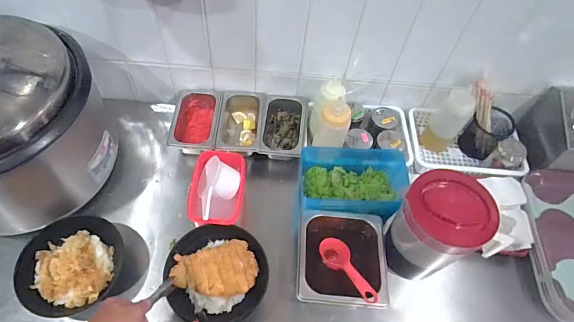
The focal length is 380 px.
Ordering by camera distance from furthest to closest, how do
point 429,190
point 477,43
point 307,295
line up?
point 477,43 → point 307,295 → point 429,190

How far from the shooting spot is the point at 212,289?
0.671m

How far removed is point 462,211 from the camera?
0.619 meters

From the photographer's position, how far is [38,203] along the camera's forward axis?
2.534ft

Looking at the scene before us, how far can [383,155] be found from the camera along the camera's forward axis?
842 millimetres

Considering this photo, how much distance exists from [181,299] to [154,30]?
0.551 meters

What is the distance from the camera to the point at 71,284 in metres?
0.665

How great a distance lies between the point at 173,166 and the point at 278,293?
390mm

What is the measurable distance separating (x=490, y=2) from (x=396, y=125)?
316mm

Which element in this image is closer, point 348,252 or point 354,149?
point 348,252

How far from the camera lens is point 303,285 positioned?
2.279 ft

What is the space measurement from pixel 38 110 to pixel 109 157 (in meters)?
0.193

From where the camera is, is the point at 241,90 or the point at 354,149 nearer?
the point at 354,149

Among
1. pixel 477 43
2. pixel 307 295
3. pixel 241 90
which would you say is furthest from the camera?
pixel 241 90

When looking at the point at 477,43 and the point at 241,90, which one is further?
the point at 241,90

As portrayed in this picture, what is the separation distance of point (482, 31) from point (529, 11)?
0.086 meters

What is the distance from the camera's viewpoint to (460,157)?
3.212ft

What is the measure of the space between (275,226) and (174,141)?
296mm

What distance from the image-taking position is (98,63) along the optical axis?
94.1 cm

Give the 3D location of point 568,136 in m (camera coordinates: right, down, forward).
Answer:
(0.613, -0.054, 0.866)

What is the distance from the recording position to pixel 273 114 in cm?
97.6

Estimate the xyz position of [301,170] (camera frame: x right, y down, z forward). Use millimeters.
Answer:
(30, 20, 821)

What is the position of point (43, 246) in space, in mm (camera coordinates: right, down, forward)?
(-458, 162, 694)
